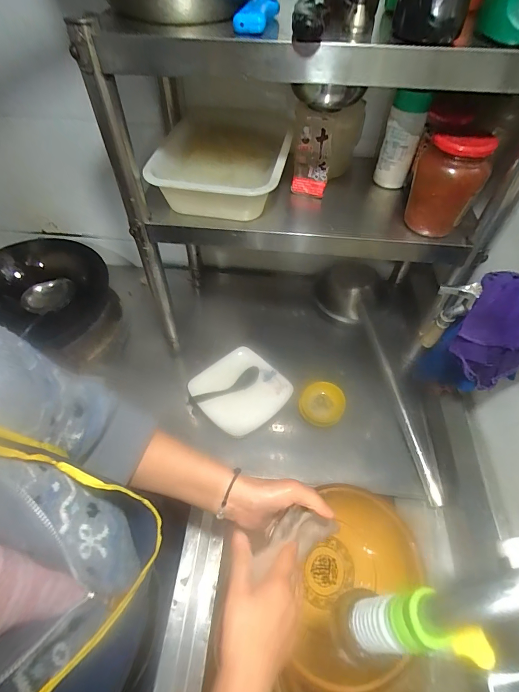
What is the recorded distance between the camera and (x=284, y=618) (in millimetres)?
355

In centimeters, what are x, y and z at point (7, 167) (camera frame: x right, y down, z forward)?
(-61.4, -43.6, 86.3)

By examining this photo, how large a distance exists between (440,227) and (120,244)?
792 mm

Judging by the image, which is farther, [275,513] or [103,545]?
[275,513]

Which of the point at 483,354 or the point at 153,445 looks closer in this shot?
the point at 153,445

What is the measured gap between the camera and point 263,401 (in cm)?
76.0

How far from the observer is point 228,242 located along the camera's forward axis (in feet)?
1.947

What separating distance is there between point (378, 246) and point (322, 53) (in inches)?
10.72

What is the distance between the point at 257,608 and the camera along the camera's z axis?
1.149ft

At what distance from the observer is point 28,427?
0.276 meters

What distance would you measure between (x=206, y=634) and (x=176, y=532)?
15.3 centimetres

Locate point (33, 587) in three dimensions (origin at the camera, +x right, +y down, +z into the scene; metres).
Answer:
(-0.148, 0.159, 0.233)

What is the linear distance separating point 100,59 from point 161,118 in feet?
0.914

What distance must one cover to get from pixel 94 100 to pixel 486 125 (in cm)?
57.3

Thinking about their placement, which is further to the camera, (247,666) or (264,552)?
(264,552)

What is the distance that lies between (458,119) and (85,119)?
26.36 inches

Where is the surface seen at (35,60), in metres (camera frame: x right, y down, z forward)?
(-0.406, -0.518, 0.643)

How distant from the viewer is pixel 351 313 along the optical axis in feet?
2.813

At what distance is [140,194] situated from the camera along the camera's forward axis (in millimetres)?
547

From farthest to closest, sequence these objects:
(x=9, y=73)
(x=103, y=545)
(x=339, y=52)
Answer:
(x=9, y=73) > (x=339, y=52) > (x=103, y=545)

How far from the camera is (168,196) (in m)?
0.580

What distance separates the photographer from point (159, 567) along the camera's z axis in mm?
556

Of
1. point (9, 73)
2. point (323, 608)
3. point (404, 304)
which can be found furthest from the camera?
point (404, 304)
